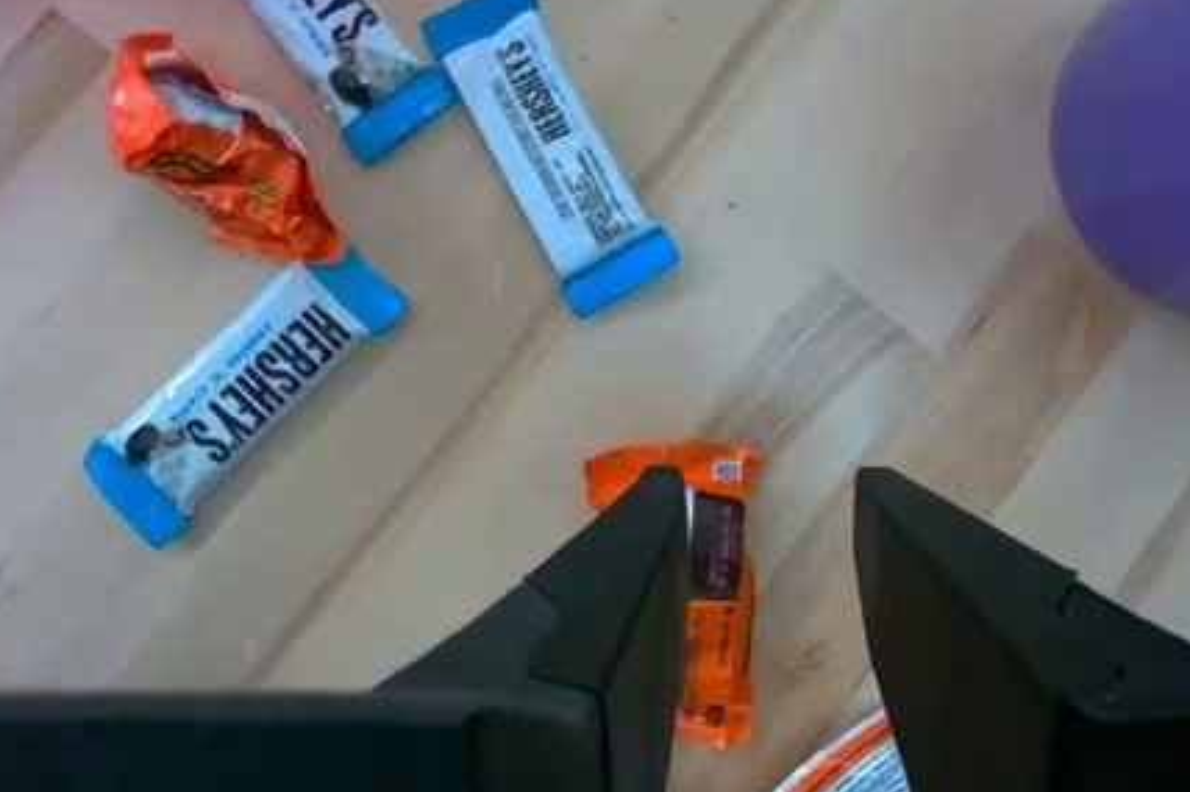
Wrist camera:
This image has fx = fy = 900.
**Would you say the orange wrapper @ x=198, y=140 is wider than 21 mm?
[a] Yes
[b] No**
[a] Yes

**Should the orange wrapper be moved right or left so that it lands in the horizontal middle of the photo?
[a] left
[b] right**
[b] right

